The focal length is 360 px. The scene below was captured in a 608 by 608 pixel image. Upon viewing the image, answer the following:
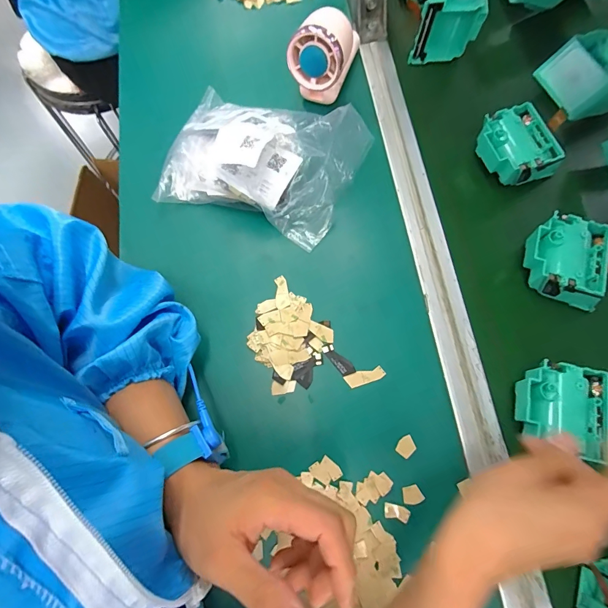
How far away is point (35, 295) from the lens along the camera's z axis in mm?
223

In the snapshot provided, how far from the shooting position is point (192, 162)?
37.8cm

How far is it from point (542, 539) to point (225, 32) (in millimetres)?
625

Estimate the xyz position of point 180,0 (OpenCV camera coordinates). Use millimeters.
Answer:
(-163, -400, 480)

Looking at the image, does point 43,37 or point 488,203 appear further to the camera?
point 43,37

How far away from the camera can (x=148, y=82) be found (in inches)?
19.22

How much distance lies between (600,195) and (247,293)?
1.344ft

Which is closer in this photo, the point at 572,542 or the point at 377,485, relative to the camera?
the point at 572,542

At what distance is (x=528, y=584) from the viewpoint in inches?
11.48

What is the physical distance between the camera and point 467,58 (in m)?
0.467

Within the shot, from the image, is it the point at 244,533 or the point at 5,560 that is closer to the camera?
the point at 5,560

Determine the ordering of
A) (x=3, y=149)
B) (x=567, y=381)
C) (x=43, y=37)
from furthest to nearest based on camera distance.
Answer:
(x=3, y=149) > (x=43, y=37) > (x=567, y=381)

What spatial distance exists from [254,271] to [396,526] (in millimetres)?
281

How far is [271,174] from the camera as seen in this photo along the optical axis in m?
0.362

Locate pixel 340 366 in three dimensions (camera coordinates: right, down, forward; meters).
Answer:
(0.034, 0.058, 0.340)

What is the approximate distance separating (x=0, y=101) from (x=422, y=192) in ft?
5.386

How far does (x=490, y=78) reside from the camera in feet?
1.537

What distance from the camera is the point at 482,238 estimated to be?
15.72 inches

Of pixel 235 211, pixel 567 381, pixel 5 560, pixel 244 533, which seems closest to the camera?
pixel 5 560

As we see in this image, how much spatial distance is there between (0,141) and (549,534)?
1.836 meters

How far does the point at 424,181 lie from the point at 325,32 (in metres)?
0.179

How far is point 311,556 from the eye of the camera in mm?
225

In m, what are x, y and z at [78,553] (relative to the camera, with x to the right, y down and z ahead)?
(-0.087, 0.096, 0.139)
